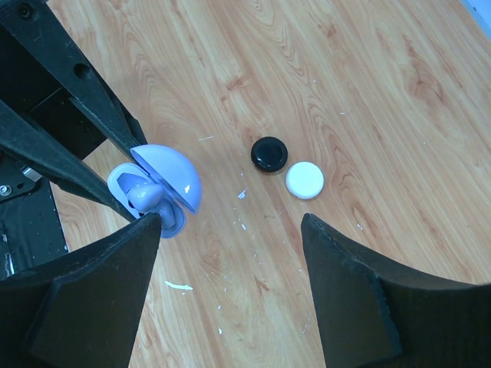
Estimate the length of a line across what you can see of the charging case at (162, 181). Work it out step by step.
Physical size ~ 4.2 cm
Opposite edges: (134, 215), (185, 156)
Size in pixels = sqrt((185 - 134)**2 + (215 - 156)**2) = 78 px
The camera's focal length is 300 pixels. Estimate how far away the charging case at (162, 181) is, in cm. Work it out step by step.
Depth = focal length * physical size / size in pixels = 300 * 4.2 / 78 = 16.2 cm
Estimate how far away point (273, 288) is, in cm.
36.4
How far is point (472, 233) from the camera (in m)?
0.395
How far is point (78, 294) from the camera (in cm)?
7.6
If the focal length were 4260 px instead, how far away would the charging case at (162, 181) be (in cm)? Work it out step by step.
Depth = focal length * physical size / size in pixels = 4260 * 4.2 / 78 = 229.4 cm
